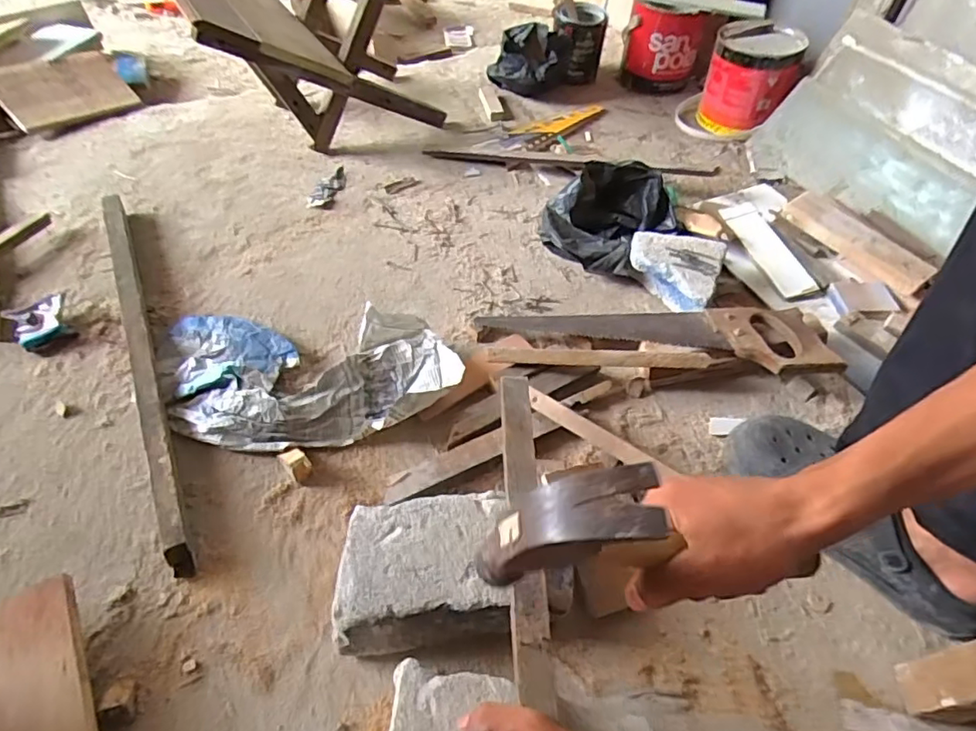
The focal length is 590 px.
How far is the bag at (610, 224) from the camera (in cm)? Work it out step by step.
Opposite edges: (538, 229), (679, 229)
Actual size ≈ 20.9 cm
Size in the image = 679 − 538 = 141 px
Depth = focal length × actual size / size in the image = 590 × 20.9 / 141 = 87.5 cm
